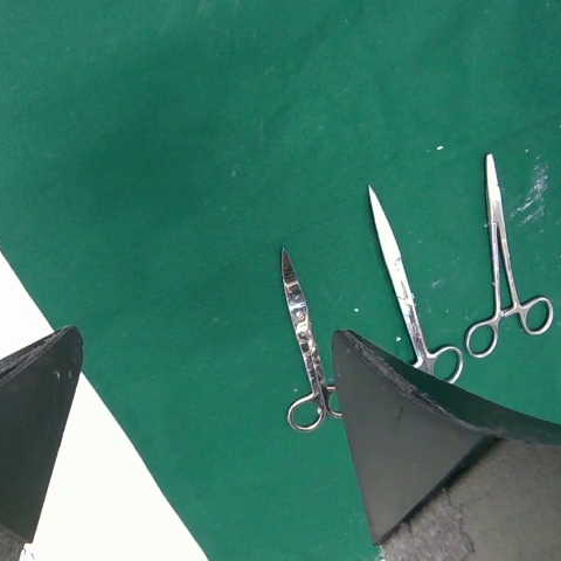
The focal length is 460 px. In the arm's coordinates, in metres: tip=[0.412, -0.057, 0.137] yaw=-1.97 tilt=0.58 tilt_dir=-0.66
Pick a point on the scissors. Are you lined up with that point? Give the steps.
Scissors: at (497, 224)
Going straight down, the gripper lands at: (182, 250)
Offset right in the picture ≈ 0.197 m
Offset up in the picture ≈ 0.011 m
Picture right, in the arm's axes = (cos(yaw), sin(yaw)) = (cos(-1.97), sin(-1.97)) = (-0.389, -0.921)
Picture up, in the arm's axes = (-sin(yaw), cos(yaw)) = (0.921, -0.389)
Move = offset right × picture right + offset up × picture up = 0.197 × (-0.389, -0.921) + 0.011 × (0.921, -0.389) = (-0.067, -0.186) m
Target = tip + move = (0.412, -0.057) + (-0.067, -0.186) = (0.345, -0.243) m
Distance to move = √((-0.067)² + (-0.186)²) = 0.198 m
Lined up (within 0.02 m)? 0.198 ≥ 0.02, so no
